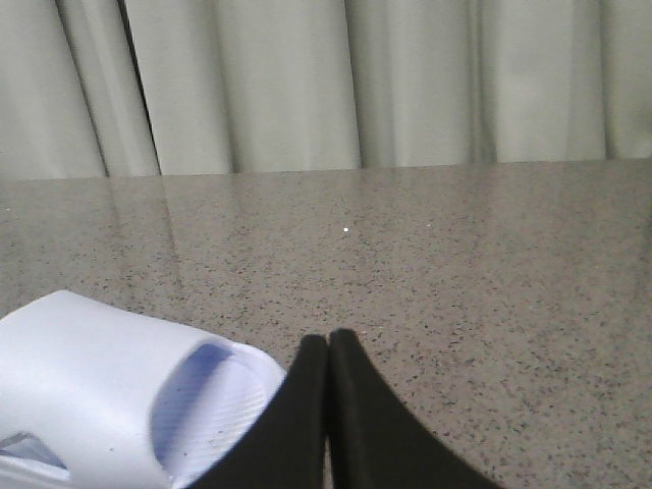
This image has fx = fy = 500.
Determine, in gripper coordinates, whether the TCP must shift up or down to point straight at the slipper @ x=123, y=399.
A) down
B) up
A)
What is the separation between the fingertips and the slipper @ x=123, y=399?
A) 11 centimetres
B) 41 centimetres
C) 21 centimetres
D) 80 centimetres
A)
